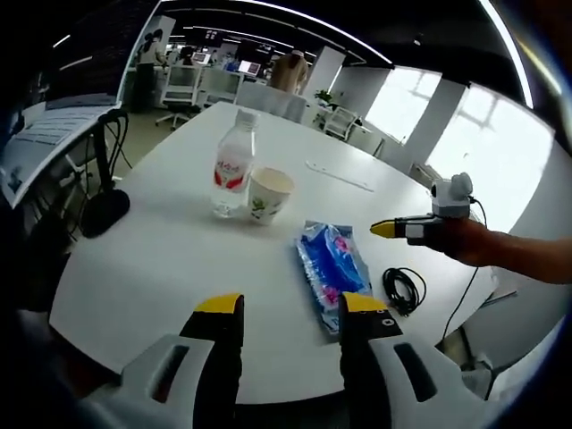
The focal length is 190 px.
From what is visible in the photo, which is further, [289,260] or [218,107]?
[218,107]

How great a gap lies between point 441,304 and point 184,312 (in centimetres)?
57.0

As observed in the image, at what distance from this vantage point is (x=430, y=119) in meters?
2.335

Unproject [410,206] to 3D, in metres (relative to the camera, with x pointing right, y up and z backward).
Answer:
(0.573, 0.035, -0.785)

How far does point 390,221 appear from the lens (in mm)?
301

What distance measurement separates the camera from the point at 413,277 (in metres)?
0.382

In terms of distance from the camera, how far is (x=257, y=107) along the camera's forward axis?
3.415ft

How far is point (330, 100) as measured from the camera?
3.293 m

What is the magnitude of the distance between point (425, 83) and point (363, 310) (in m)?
4.373

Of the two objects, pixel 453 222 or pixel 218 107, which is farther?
pixel 218 107

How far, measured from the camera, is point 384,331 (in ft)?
0.219

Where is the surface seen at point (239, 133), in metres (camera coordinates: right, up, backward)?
(-0.068, 0.104, -0.225)

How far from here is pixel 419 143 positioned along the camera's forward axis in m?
2.584

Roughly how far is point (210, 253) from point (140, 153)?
2.007 meters

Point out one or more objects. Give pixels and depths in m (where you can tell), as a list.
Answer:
- white table (161,259): 0.203 m
- thin white strip (340,175): 0.651 m
- paper cup (268,196): 0.280 m
- blue tissue pack (332,264): 0.272 m
- coiled black cable (404,288)
- clear water bottle (234,165)

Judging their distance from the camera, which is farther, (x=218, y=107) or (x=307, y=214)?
(x=218, y=107)

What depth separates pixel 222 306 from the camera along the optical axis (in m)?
0.092

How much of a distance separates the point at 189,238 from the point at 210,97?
2.607 meters
